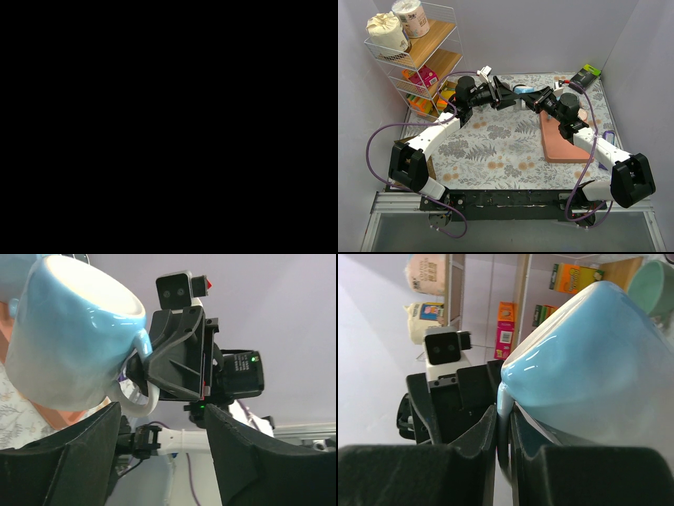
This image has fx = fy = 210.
the mug at pixel 73,332 forward separation from the fingertips along the approach axis	0.015m.
the mug at pixel 73,332 left or right of hand	Left.
